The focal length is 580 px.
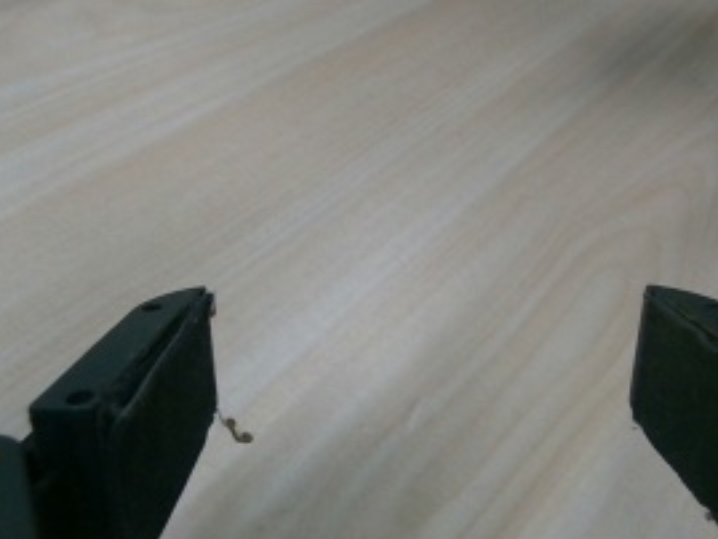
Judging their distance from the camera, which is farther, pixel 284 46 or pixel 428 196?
pixel 284 46

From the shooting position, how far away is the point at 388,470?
0.128 m

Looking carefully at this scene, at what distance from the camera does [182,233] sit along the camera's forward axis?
0.516 ft

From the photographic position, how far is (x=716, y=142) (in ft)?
0.736

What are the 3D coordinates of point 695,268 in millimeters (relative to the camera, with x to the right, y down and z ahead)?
(108, 0, 181)

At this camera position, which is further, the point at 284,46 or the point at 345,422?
the point at 284,46

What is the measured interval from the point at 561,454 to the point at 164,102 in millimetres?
155

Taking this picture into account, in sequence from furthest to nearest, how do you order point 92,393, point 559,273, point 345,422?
point 559,273 → point 345,422 → point 92,393

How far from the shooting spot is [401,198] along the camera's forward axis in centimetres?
17.7

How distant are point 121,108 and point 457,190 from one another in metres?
0.108

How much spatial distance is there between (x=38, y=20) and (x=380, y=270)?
14.9 centimetres

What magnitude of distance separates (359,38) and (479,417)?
154mm

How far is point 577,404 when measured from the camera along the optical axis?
0.145 meters

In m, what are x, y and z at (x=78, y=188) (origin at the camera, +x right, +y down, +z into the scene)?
(-0.077, -0.022, 0.161)

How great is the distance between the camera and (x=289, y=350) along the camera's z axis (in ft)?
0.466

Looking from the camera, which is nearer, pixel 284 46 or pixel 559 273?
pixel 559 273

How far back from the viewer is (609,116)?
222 mm

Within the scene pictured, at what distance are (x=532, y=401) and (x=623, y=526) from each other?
34 mm

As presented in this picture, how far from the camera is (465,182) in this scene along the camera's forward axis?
7.32 inches

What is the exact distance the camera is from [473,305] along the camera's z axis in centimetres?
15.8

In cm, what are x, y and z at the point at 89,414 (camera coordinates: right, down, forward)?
(-2.7, 1.5, 5.9)

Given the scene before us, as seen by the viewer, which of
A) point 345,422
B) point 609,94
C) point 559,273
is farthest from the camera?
point 609,94

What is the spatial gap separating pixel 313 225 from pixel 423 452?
7.0 cm
